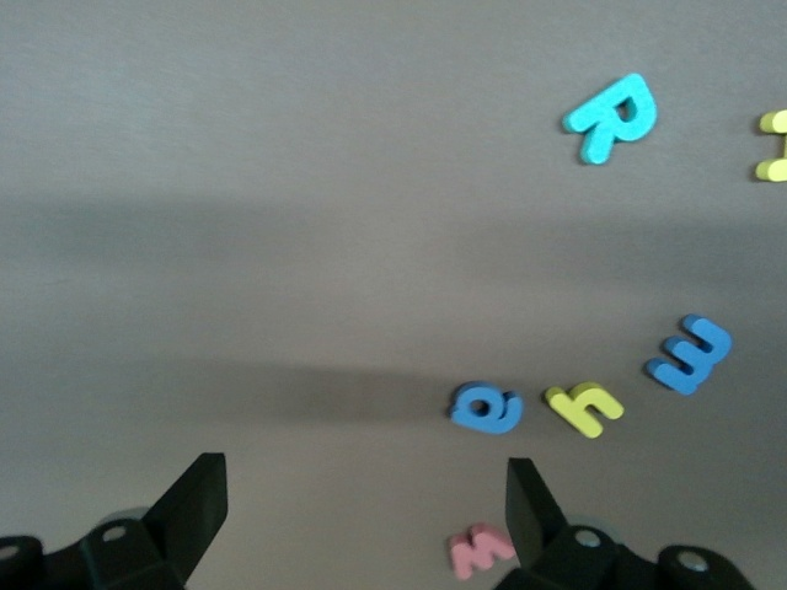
**How far to the side of the end effector does the small blue foam letter at 597,119 lie? Answer in mm. Answer in JSON. Positive means right.**
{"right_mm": 95}

**How much more forward travel do the fingers need to be level with the small blue foam letter at 597,119? Answer in mm. Answer in JSON.**
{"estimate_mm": 49}

